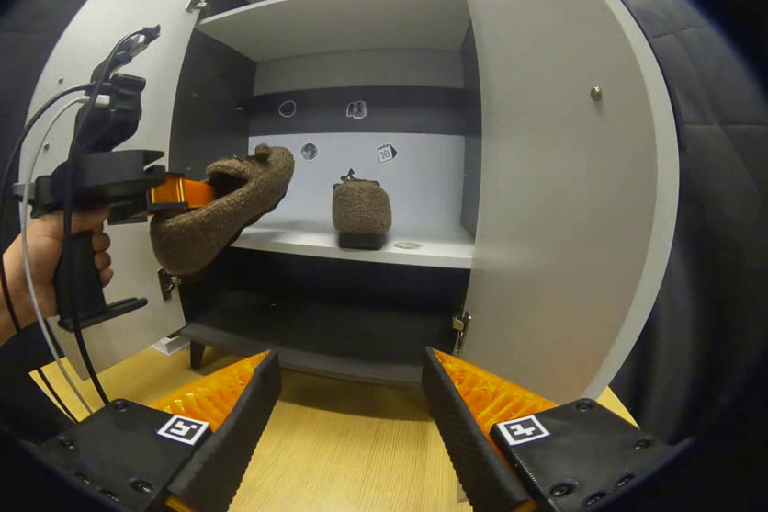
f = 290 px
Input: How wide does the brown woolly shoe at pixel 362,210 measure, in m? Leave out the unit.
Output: 0.067
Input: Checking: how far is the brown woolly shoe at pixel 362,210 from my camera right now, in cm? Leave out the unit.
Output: 32.8
